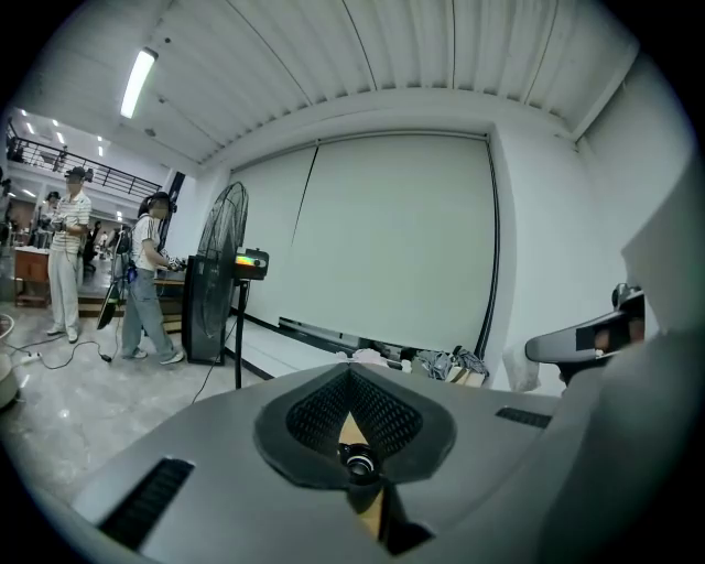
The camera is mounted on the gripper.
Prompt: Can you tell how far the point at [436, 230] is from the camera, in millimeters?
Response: 1151 mm

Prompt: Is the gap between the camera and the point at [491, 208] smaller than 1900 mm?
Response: Yep

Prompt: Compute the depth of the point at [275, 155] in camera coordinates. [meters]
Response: 1.75 m

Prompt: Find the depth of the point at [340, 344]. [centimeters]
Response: 154 cm

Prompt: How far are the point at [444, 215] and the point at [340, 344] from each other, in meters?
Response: 1.44 m

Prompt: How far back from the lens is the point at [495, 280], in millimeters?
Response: 1003 mm

